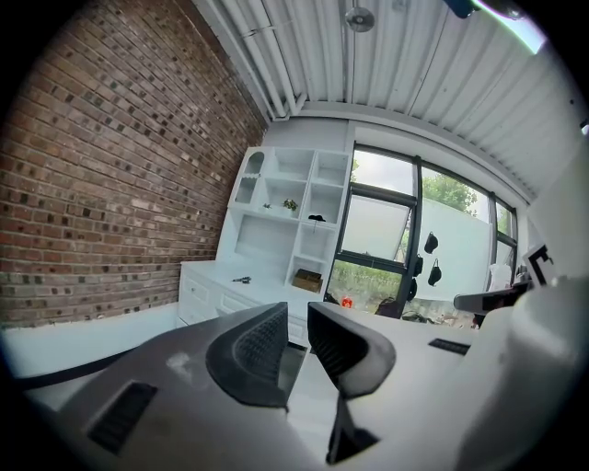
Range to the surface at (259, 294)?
roughly 72.7 cm
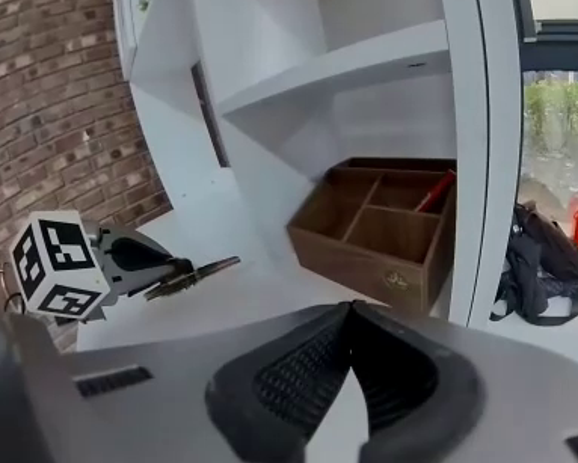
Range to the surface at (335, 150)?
roughly 38.3 cm
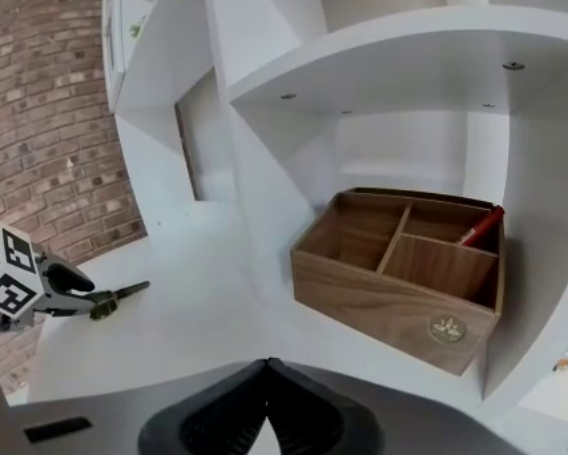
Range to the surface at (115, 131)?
roughly 65.8 cm
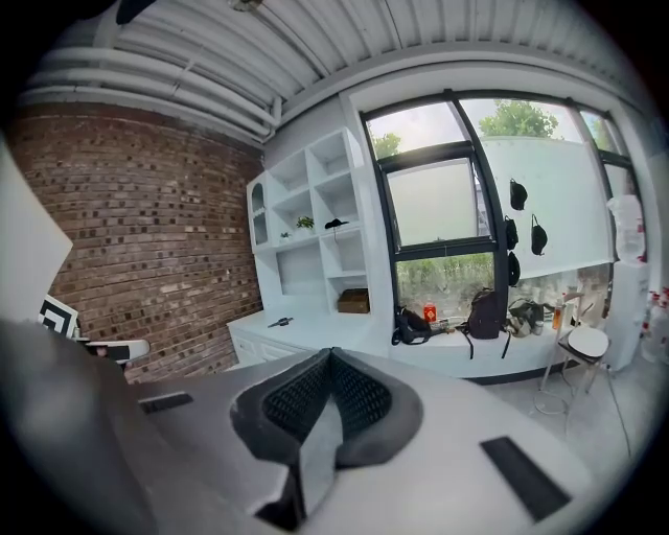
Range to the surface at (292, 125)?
roughly 132.9 cm
